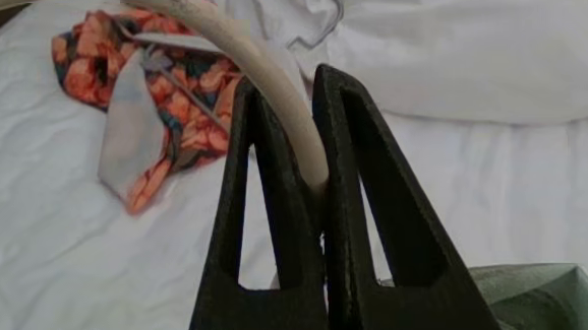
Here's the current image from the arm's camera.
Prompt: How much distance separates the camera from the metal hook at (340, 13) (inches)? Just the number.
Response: 33.5

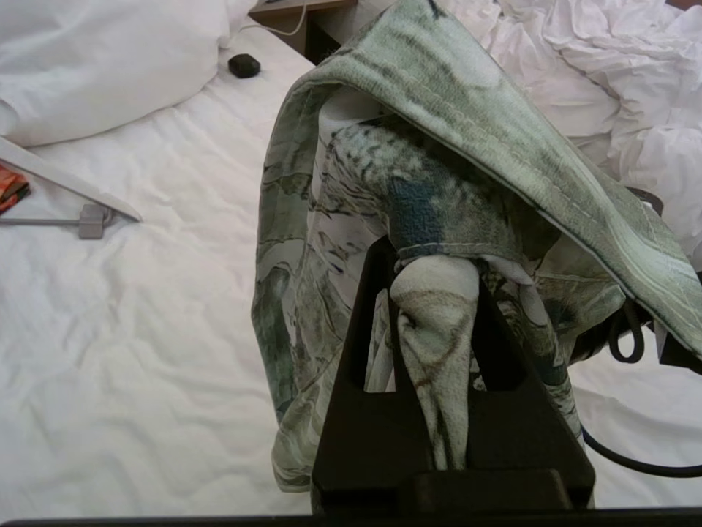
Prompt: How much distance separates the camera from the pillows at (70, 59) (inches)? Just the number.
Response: 27.3

